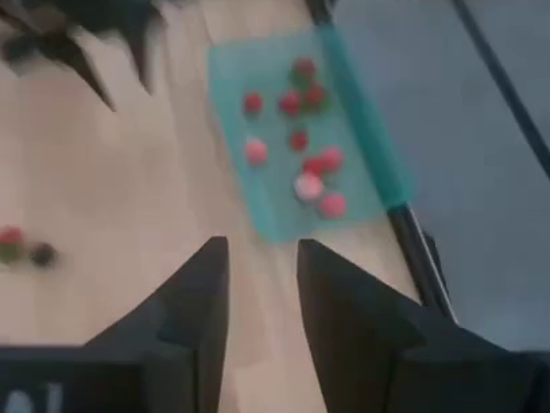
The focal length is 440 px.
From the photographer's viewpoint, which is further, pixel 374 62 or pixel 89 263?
pixel 374 62

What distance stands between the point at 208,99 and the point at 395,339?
1.757 ft

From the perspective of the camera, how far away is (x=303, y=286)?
99mm

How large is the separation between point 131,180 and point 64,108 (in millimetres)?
127

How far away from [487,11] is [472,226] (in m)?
1.047

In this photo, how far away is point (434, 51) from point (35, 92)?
1764 millimetres

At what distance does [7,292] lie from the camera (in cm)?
42.8

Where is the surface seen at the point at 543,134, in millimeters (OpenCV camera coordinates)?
(1069, -292, 1879)

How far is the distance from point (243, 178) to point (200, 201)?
0.062 m

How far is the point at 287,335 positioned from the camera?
491 millimetres

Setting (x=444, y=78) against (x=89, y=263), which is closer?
(x=89, y=263)

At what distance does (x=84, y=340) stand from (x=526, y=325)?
1.567 metres

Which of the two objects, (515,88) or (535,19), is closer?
(515,88)

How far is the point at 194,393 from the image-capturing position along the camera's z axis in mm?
55

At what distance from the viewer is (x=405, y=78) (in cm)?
180.9

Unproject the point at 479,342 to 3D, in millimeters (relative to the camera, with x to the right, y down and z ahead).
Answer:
(28, 19, 65)

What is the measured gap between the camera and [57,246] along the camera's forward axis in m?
0.456

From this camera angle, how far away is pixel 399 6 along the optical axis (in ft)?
6.381

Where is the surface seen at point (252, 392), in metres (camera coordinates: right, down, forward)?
(-0.025, 0.194, 0.463)

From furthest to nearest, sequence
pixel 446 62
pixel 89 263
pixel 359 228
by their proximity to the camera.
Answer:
pixel 446 62
pixel 359 228
pixel 89 263

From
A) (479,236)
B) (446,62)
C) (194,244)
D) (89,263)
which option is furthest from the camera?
(446,62)

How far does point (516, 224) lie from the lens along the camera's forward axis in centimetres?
170.6

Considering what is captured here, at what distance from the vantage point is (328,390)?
8.7 cm
